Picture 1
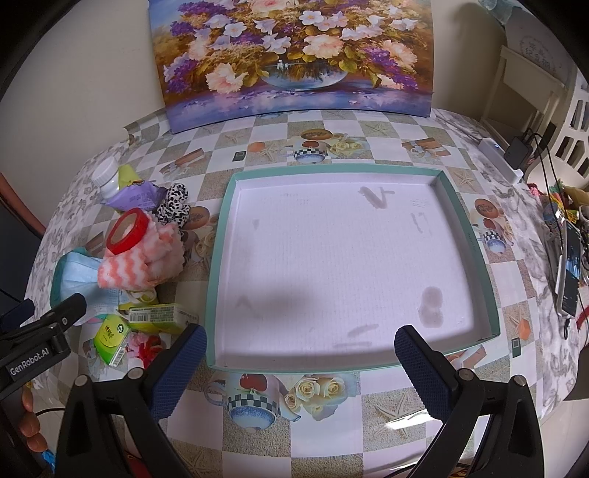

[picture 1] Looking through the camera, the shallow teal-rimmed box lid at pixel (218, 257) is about 227 mm away.
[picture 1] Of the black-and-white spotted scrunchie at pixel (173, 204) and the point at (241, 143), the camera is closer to the black-and-white spotted scrunchie at pixel (173, 204).
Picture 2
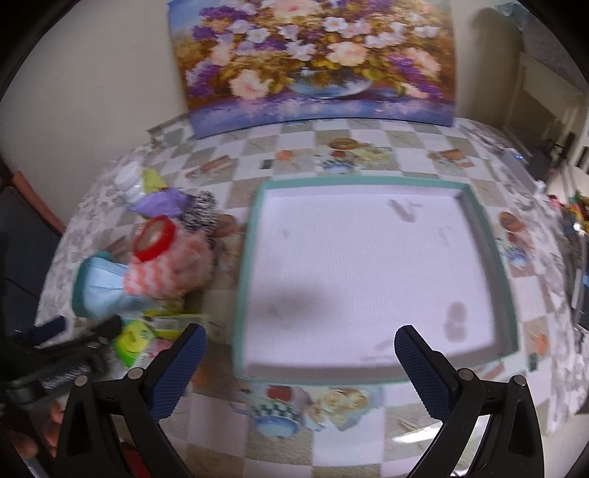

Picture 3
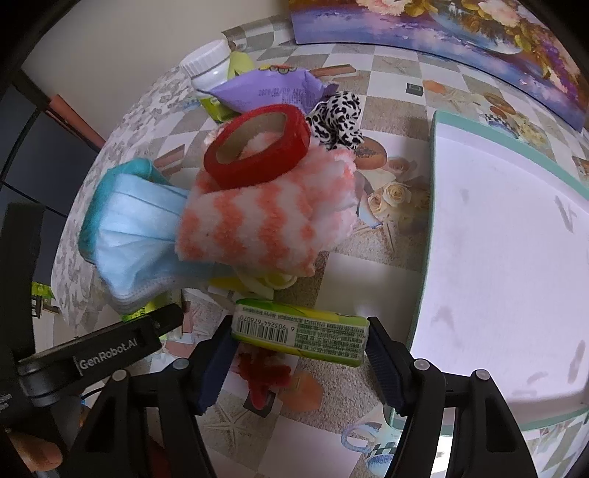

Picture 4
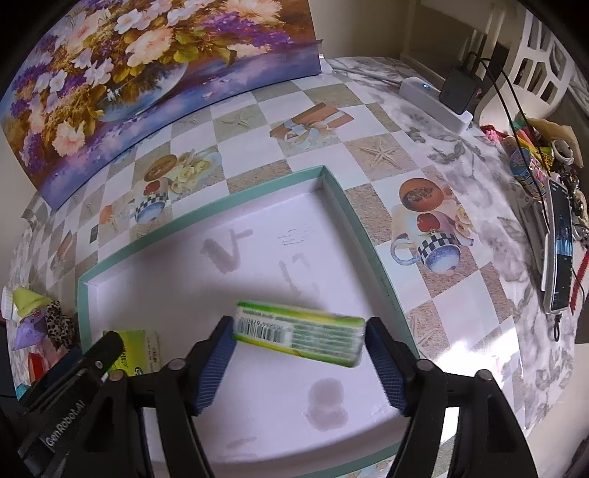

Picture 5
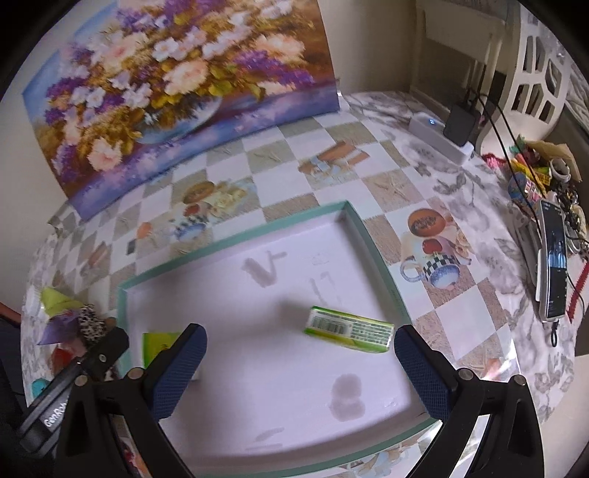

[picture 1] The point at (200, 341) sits 94 mm from the camera.
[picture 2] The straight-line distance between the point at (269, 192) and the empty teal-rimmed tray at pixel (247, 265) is 112 mm.
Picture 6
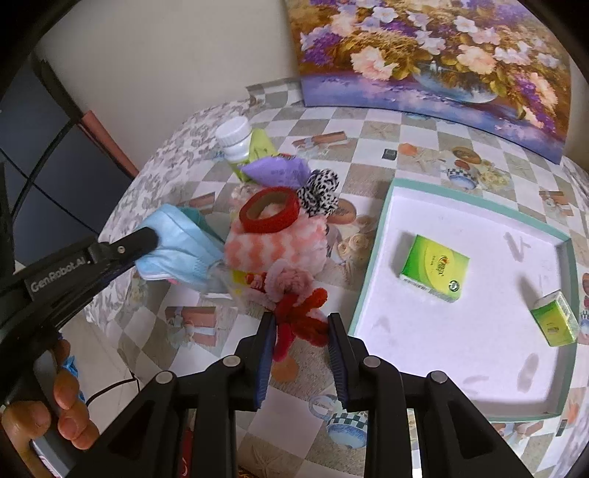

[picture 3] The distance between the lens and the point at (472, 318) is 116 mm.
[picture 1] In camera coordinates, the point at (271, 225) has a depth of 262 mm.
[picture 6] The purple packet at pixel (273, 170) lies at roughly 231 mm from the camera.
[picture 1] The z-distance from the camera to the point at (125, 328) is 195 mm.
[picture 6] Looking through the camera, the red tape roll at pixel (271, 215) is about 210 mm away.
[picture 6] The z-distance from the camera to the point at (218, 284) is 177 mm.
